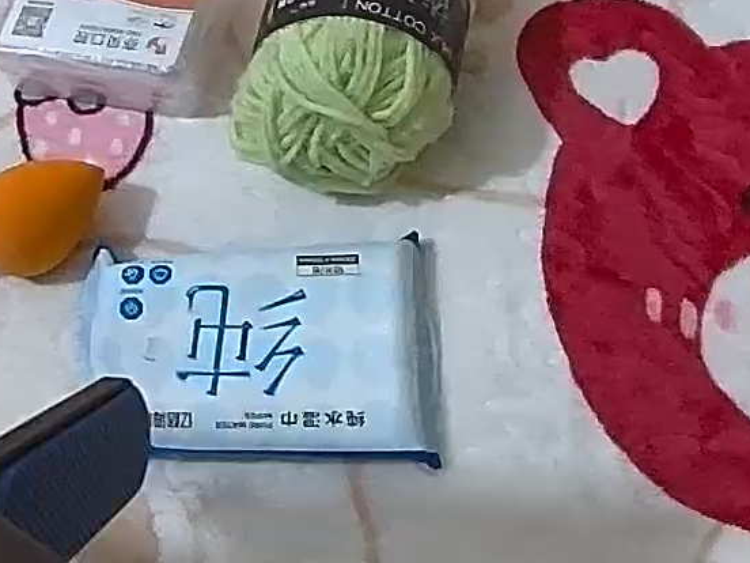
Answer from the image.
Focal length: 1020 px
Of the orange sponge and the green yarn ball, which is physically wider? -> The green yarn ball.
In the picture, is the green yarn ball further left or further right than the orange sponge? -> Right.
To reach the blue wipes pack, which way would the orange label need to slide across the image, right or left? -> Right.
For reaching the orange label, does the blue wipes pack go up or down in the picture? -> Up.
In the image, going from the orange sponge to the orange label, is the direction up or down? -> Up.
